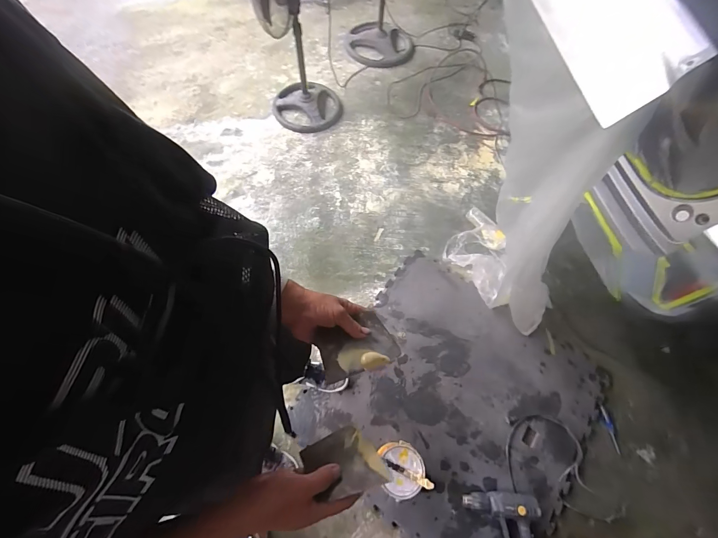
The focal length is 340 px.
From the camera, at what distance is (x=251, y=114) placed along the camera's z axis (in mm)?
2061

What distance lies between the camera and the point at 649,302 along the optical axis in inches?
42.54

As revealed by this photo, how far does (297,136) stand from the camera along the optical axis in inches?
79.29

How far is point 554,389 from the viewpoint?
1.398 metres

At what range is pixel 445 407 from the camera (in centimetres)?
136.0

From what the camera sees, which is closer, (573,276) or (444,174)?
(573,276)

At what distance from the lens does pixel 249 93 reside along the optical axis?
2148mm

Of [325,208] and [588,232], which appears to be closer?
[588,232]

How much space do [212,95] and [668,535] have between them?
3.092m

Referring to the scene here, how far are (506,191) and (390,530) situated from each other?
126.6 cm

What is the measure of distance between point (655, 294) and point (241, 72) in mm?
2511

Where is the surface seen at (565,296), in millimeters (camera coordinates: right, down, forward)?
(1001, 135, 1631)

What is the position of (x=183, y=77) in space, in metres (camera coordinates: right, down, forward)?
(-1.193, -1.306, 2.285)

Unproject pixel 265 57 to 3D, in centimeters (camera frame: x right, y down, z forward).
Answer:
(-64.2, -145.6, 231.6)

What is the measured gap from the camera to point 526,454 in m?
1.314

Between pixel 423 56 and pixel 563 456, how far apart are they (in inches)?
97.20

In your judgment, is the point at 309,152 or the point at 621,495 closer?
the point at 621,495

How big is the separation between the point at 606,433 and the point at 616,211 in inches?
35.77

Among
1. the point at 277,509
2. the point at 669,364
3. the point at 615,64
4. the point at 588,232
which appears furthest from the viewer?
the point at 669,364

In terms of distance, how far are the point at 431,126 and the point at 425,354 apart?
1433mm

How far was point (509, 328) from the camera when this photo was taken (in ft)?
5.005

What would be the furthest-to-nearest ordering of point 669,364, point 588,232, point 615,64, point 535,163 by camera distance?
point 669,364
point 615,64
point 588,232
point 535,163

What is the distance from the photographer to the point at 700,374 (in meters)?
1.561
